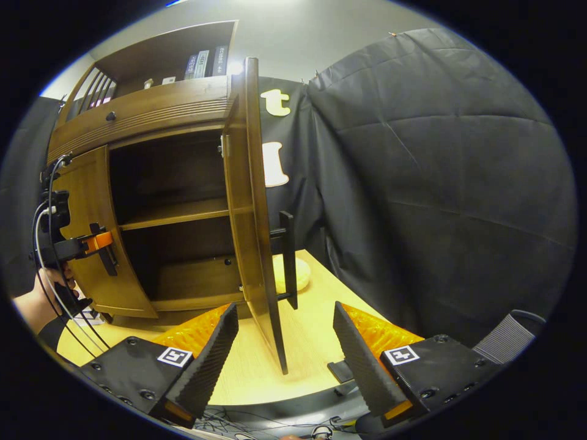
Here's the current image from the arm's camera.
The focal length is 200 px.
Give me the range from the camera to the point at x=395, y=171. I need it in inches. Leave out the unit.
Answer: 28.0
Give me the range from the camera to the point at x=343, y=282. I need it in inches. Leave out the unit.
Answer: 44.5
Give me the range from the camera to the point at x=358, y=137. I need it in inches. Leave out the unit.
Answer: 33.5
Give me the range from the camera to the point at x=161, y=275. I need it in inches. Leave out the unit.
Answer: 23.7
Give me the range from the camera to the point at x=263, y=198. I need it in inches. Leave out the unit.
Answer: 5.9
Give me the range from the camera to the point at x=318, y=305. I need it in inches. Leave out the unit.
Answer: 23.3
